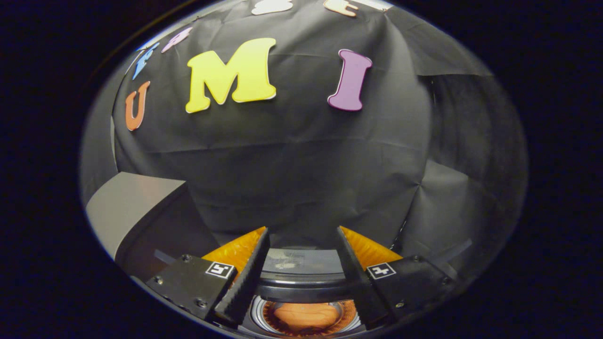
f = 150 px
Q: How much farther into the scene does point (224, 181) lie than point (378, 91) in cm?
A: 15.6
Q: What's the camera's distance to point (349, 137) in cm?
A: 56.0
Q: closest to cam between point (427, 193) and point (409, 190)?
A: point (427, 193)
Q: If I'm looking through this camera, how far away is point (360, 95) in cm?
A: 48.6
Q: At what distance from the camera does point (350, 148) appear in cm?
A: 57.5
